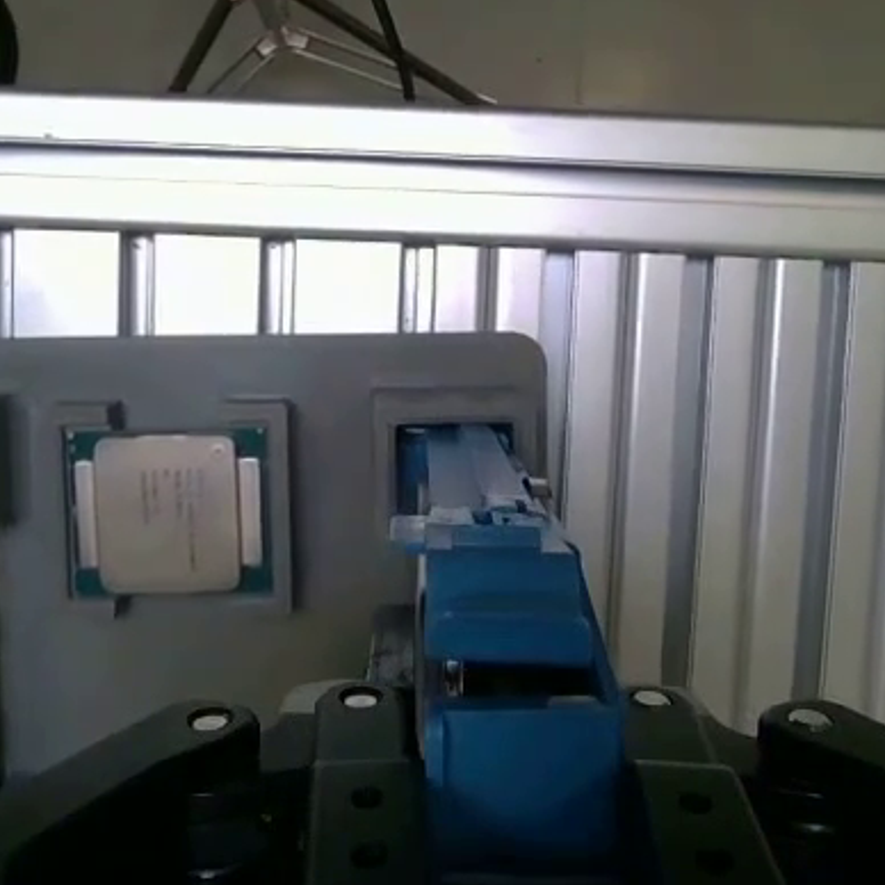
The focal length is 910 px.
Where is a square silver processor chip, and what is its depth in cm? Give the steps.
Location: (165, 489)
Edge pixels: (164, 437), (168, 592)
Span in pixels = sqrt((168 - 164)^2 + (592 - 437)^2) = 155 px
True span: about 4.1 cm
Distance = focal length * true span / span in pixels = 910 * 4.1 / 155 = 24.1 cm
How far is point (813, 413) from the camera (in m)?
0.260
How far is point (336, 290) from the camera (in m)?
0.254
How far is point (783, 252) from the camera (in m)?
0.256
